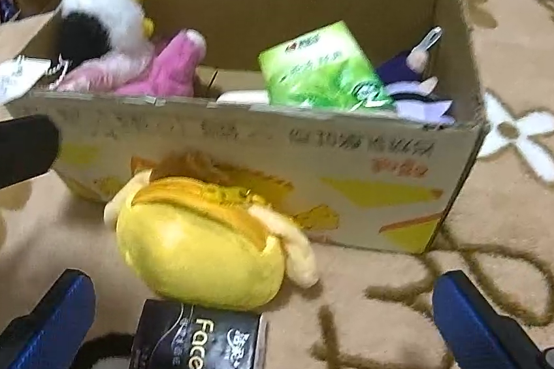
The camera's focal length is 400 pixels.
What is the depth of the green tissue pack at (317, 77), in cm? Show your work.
Physical size ≈ 5.3 cm
Edge pixels: (266, 91), (371, 64)
Size in the image = √((371 − 266)² + (91 − 64)²) = 108 px
Distance from the camera = focal length × physical size / size in the image = 400 × 5.3 / 108 = 19.6 cm
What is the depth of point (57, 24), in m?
0.225
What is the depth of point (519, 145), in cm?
24.6
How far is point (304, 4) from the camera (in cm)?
26.1
